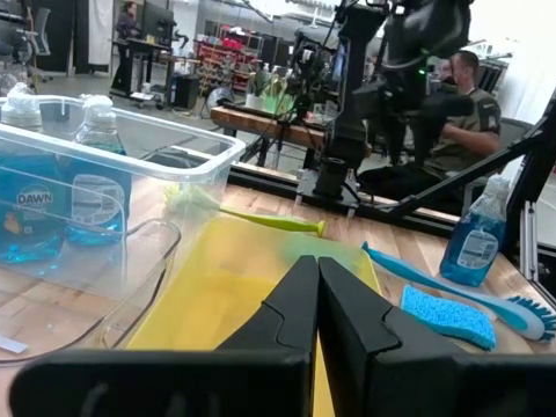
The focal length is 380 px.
Operator: quick check: pixel x=192, y=60 or pixel x=358, y=36 closer to cam? Reply in plain English.
Robot: The nearer one is pixel x=358, y=36.
Operator: Give me the range from the camera to pixel x=155, y=77. Report lengths in millimetres. Reply in plain English.
Robot: 4526 mm or so.
Operator: Tell me the distance from the camera to pixel x=209, y=210. Report lengths in millimetres. Reply in plain English.
Robot: Its depth is about 435 mm.
Operator: Estimate the distance that separates pixel x=478, y=316 and pixel x=209, y=210. Report lengths in millimetres. Reply in plain English.
Robot: My estimate is 347 mm.
Operator: What depth does the camera see pixel x=478, y=316 at (millimetres)? Reply in plain English.
Robot: Close to 443 mm.
